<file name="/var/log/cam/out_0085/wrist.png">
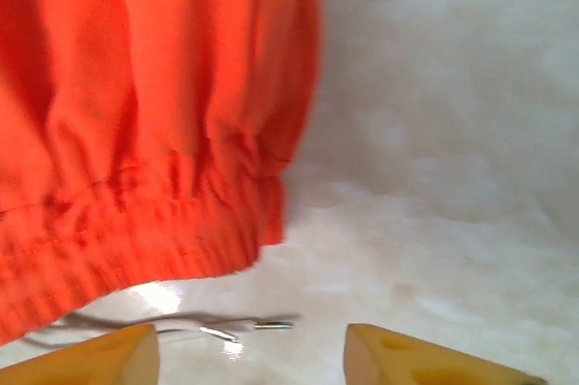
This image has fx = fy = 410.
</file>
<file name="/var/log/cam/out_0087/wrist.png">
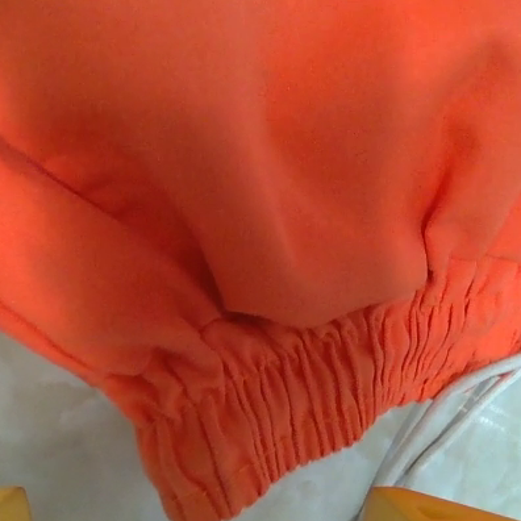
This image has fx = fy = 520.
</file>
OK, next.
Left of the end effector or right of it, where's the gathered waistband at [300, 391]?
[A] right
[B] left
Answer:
[A]
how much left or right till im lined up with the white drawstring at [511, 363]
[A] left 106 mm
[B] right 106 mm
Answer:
[B]
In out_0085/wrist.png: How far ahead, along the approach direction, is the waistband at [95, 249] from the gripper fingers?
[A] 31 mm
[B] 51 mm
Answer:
[B]
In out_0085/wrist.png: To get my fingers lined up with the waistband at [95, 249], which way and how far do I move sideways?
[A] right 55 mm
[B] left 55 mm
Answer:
[B]
